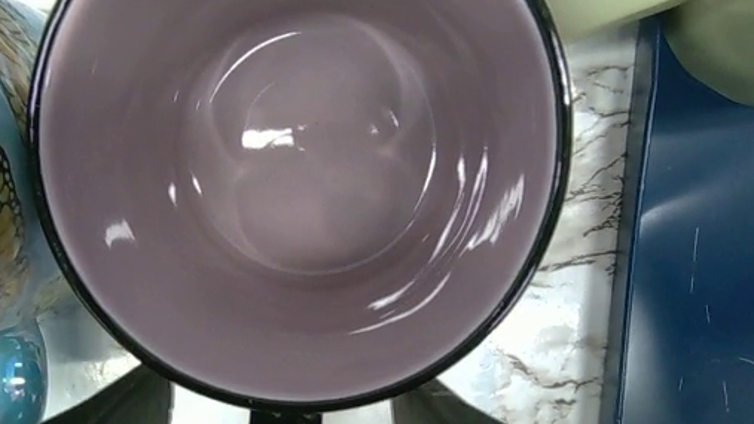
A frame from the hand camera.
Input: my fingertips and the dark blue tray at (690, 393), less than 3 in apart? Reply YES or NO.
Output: NO
